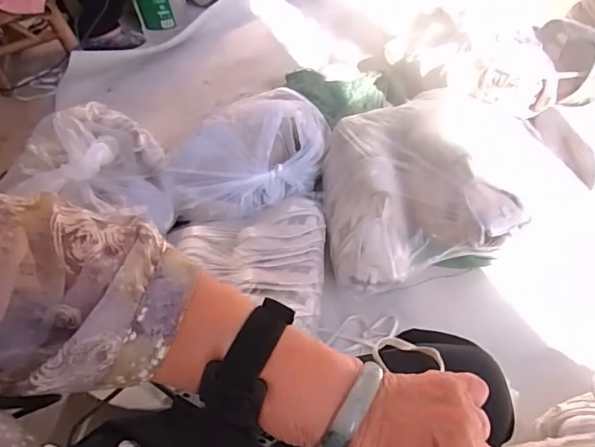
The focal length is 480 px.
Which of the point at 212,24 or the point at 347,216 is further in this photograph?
the point at 212,24

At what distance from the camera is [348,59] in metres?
1.46

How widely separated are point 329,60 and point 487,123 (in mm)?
609

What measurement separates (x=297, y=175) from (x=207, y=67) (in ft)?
2.39

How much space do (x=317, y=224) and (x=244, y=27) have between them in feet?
3.35

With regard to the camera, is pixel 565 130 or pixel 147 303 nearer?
pixel 147 303

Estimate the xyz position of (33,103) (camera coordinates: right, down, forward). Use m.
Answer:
(-0.839, -0.381, 1.533)

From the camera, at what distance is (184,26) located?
166.9cm

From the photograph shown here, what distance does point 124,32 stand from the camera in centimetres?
164.4

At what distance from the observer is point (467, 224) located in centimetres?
80.9

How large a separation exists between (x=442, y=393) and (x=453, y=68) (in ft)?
2.88

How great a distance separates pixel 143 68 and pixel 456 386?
1465mm

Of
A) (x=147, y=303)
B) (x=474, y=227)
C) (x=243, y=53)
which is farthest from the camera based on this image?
(x=243, y=53)

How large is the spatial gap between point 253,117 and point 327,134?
24.0cm

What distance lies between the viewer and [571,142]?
0.95m

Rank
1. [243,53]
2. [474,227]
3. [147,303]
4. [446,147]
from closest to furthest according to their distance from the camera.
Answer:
[147,303]
[474,227]
[446,147]
[243,53]

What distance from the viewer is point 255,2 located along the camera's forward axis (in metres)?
1.70

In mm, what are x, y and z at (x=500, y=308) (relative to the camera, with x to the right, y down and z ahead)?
(380, 160, 906)

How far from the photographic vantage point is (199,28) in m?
1.66

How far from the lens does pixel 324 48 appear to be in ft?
4.96

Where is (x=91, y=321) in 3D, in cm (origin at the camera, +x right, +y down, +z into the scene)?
(-10.4, 4.9, 24.3)

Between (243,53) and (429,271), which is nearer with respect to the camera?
(429,271)

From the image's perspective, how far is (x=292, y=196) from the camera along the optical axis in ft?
3.20
